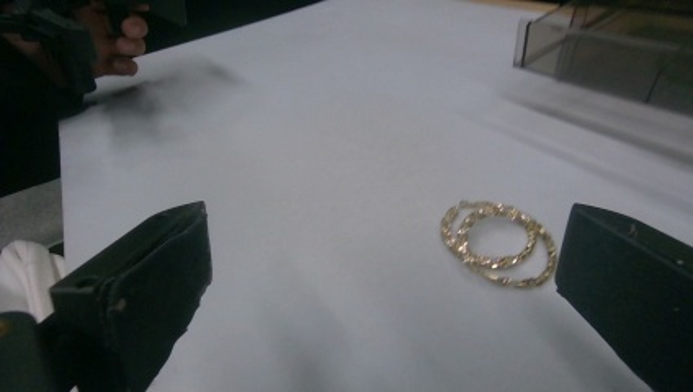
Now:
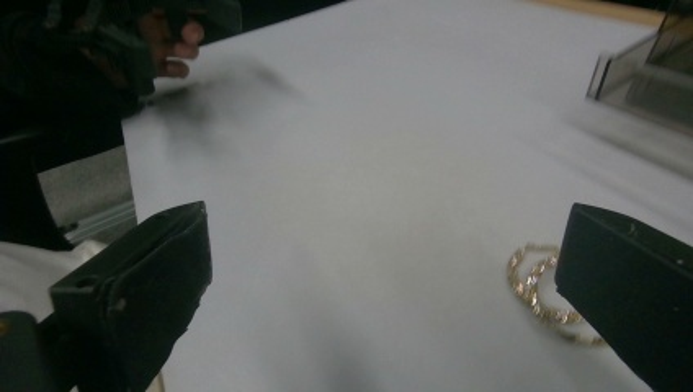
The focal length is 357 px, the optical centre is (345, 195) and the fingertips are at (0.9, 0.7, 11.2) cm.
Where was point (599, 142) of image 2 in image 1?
[532, 112]
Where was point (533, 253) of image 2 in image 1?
[466, 210]
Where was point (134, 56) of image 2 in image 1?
[71, 38]
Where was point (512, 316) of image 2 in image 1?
[443, 267]
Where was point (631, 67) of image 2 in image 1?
[558, 32]
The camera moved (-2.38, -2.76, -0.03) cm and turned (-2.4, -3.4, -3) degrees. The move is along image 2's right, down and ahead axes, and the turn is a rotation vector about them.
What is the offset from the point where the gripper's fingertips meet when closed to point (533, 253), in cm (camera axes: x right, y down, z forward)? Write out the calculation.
Same point in image 1: (466, 210)
Lens distortion: small
Corrected for the turn = (466, 210) rotated by (2.4, 3.4, 3) degrees = (489, 202)
Shift in y = 202 - 253 = -51 px
Pixels from centre = 202 - 195 = 7 px
Depth = (focal length * move down - pixels from centre * move ahead) / shift = (357 * (-2.76) - 7 * (-0.03)) / (-51) = (-985.32 - (-0.21)) / (-51) = -985.11 / (-51) = 19.3 cm
Right of the camera = (x - centre x) * depth / focal length = (533 - 345) * 19.3 / 357 = 10.2 cm
Down from the camera = (y - centre y) * depth / focal length = (253 - 195) * 19.3 / 357 = 3.1 cm
Offset = (right, down, depth) - fingertips = (10.2, 3.1, 19.3) - (0.9, 0.7, 11.2) = (9.3, 2.4, 8.1) cm
Is that point where the fingertips would close? no
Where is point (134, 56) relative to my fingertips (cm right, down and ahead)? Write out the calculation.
Same point in image 1: (71, 38)
Lens distortion: small
Corrected for the turn = (71, 38) rotated by (2.4, 3.4, 3) degrees = (107, 13)
Shift in y = 13 - 56 = -43 px
Pixels from centre = 13 - 195 = -182 px
Depth = (focal length * move down - pixels from centre * move ahead) / shift = (357 * (-2.76) - (-182) * (-0.03)) / (-43) = (-985.32 - 5.46) / (-43) = -990.78 / (-43) = 23.0 cm
Right of the camera ≈ -13.8 cm
Down from the camera ≈ -9.1 cm
Offset = (right, down, depth) - fingertips = (-13.8, -9.1, 23.0) - (0.9, 0.7, 11.2) = (-14.7, -9.8, 11.8) cm
Is that point where the fingertips would close? no
